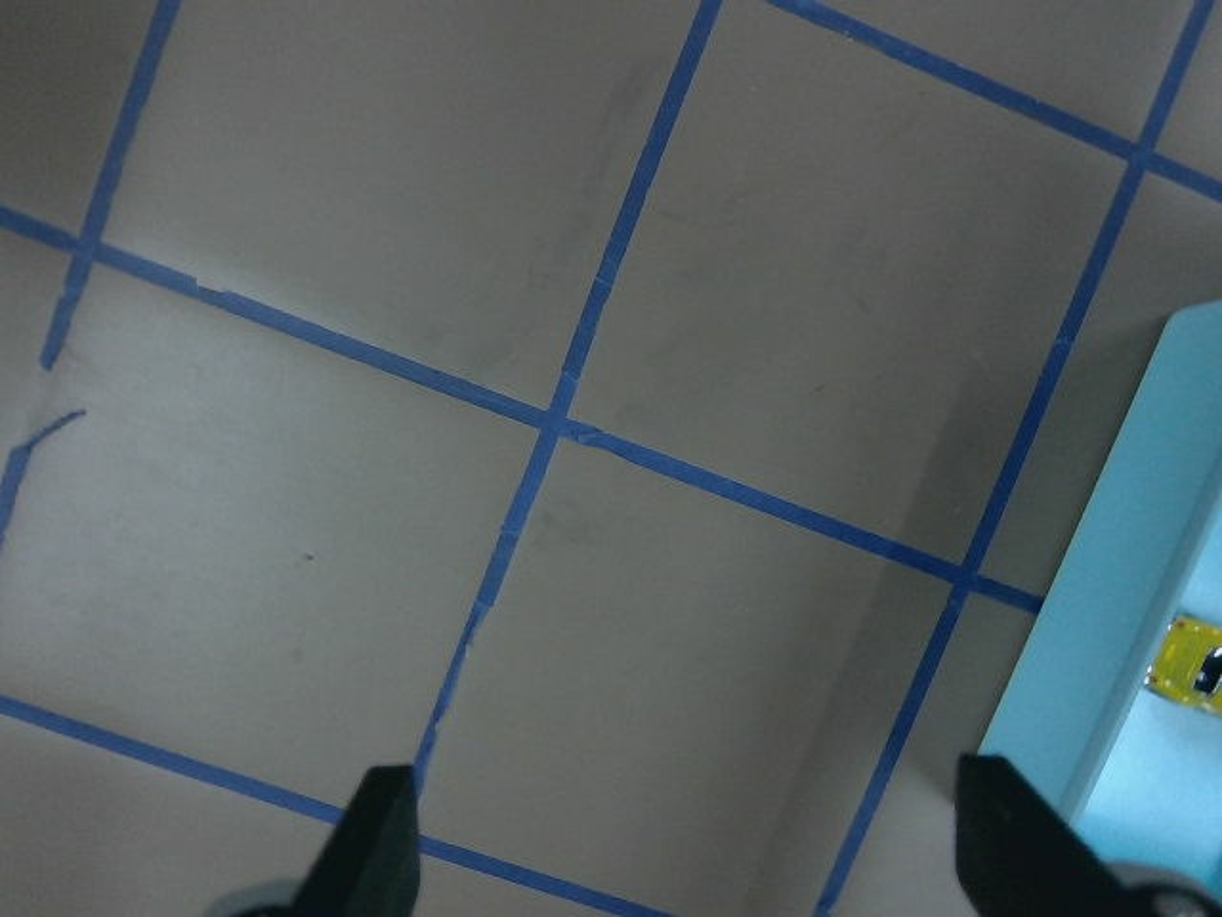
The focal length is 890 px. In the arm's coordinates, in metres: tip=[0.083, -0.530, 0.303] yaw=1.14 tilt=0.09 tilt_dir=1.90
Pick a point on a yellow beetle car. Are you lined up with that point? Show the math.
Yellow beetle car: at (1186, 673)
Going straight down, the gripper lands at: (603, 537)
Error right in the image ≈ 0.307 m
Error up in the image ≈ -0.078 m
Image right, in the arm's axes = (cos(yaw), sin(yaw)) = (cos(1.14), sin(1.14)) = (0.418, 0.909)
Image up, in the arm's axes = (-sin(yaw), cos(yaw)) = (-0.909, 0.418)
Move = error right · image right + error up · image up = 0.307 · (0.418, 0.909) + (-0.078) · (-0.909, 0.418) = (0.199, 0.246) m
New position = tip + move = (0.083, -0.530) + (0.199, 0.246) = (0.282, -0.284) m
Length of the move = √(0.199² + 0.246²) = 0.316 m
Lined up (within 0.02 m)? 0.316 ≥ 0.02, so no
